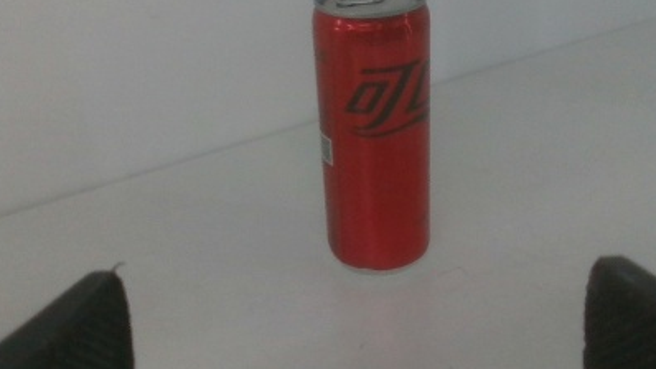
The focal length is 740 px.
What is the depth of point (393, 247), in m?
0.385
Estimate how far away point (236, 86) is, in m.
0.534
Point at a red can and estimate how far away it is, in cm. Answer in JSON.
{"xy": [370, 14], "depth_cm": 32.3}
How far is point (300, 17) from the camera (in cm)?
53.7
